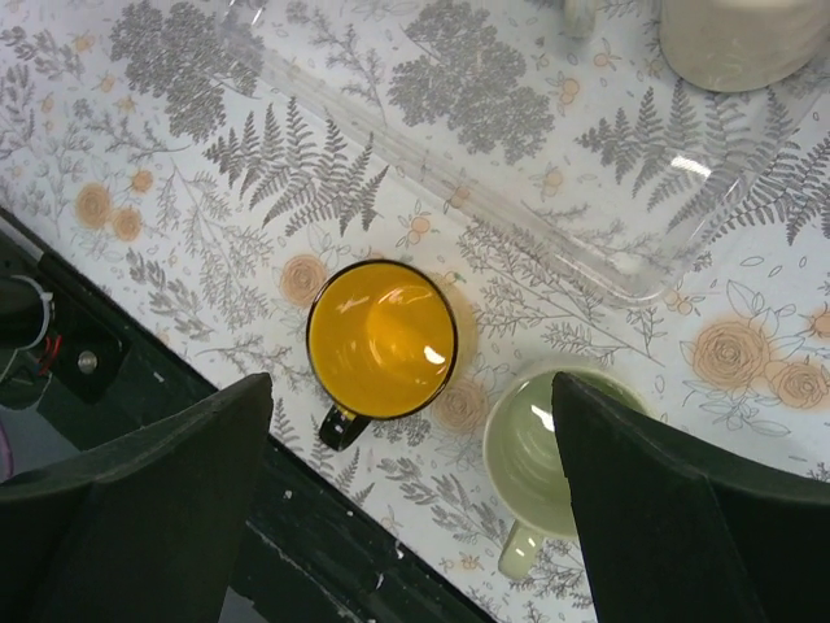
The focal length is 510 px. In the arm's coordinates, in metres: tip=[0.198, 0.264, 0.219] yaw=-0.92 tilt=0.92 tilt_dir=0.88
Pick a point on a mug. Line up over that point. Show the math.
Mug: at (391, 330)
Going straight down, the gripper lands at: (501, 348)
Gap right in the image ≈ -0.075 m
Gap up in the image ≈ 0.012 m
Image right, in the arm's axes = (cos(yaw), sin(yaw)) = (cos(-0.92), sin(-0.92)) = (0.606, -0.796)
Image up, in the arm's axes = (-sin(yaw), cos(yaw)) = (0.796, 0.606)
Move = gap right · image right + gap up · image up = -0.075 · (0.606, -0.796) + 0.012 · (0.796, 0.606) = (-0.036, 0.067) m
Target = tip + move = (0.198, 0.264) + (-0.036, 0.067) = (0.162, 0.331) m
Distance to move = √((-0.036)² + 0.067²) = 0.076 m
Lined up before moving (within 0.02 m)? 0.076 ≥ 0.02, so no
